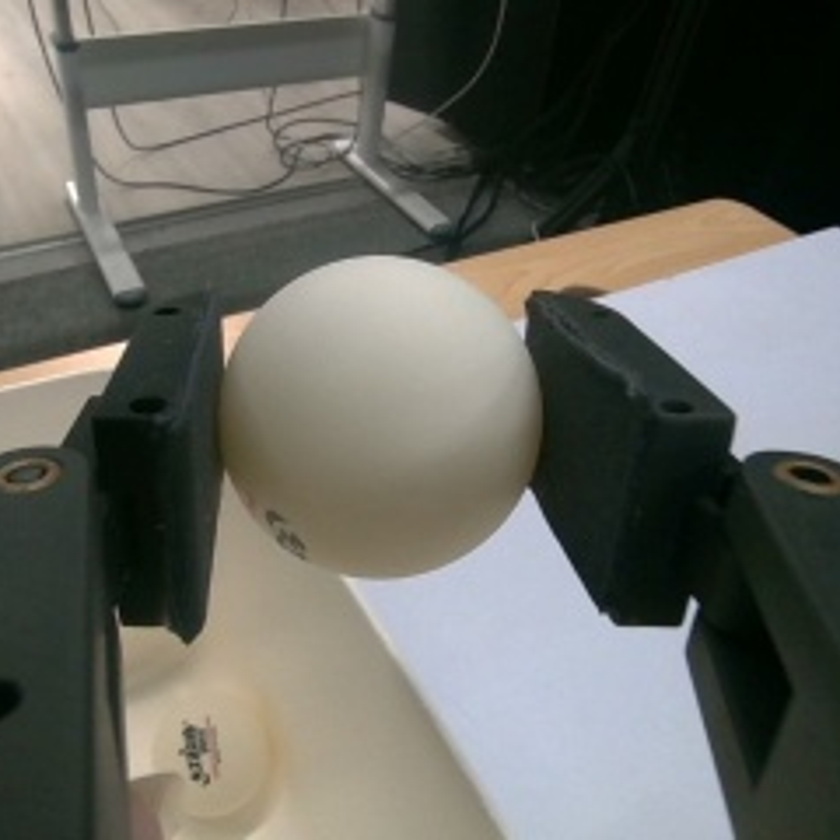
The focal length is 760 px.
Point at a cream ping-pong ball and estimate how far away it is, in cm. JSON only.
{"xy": [379, 421], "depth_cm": 9.9}
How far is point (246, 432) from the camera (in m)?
0.104
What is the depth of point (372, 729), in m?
0.177
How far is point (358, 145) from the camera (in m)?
2.099
